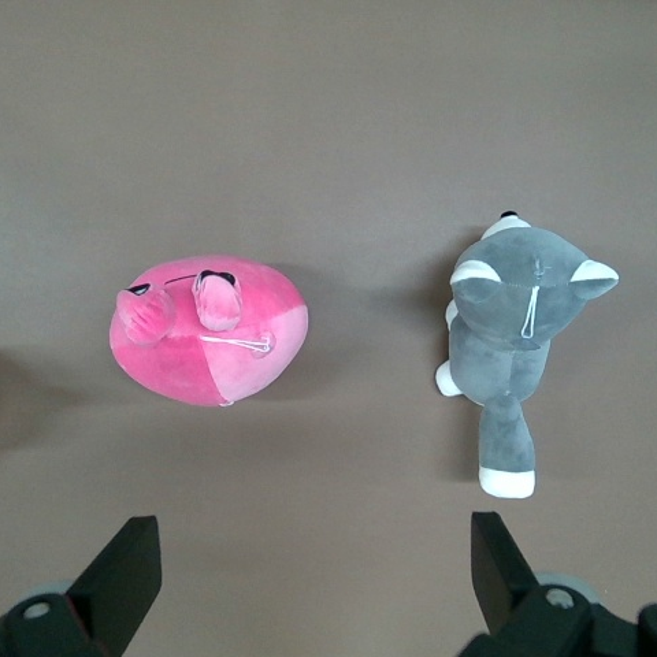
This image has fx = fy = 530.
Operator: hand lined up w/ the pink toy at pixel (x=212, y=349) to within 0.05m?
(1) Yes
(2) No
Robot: (2) No
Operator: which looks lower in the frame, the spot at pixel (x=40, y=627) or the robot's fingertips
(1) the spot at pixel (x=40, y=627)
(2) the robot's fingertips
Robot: (1) the spot at pixel (x=40, y=627)
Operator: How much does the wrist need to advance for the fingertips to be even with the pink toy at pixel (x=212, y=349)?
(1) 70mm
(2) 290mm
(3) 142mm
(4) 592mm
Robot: (2) 290mm
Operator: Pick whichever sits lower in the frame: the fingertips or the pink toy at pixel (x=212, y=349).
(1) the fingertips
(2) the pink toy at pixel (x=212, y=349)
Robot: (1) the fingertips
